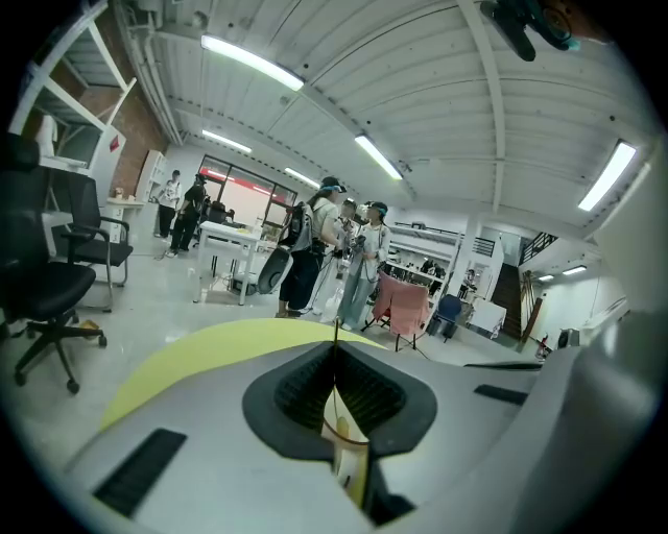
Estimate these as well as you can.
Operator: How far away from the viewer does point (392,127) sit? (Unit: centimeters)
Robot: Approximately 199.1 cm.
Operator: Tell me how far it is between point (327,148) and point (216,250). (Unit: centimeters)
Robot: Around 325.7 cm.
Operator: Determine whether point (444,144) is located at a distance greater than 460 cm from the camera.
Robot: No.
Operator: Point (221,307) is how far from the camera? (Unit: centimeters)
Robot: Its depth is about 157.5 cm.
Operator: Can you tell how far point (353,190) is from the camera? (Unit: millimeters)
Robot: About 5269 mm from the camera.
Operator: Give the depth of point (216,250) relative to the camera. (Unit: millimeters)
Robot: 1580 mm.
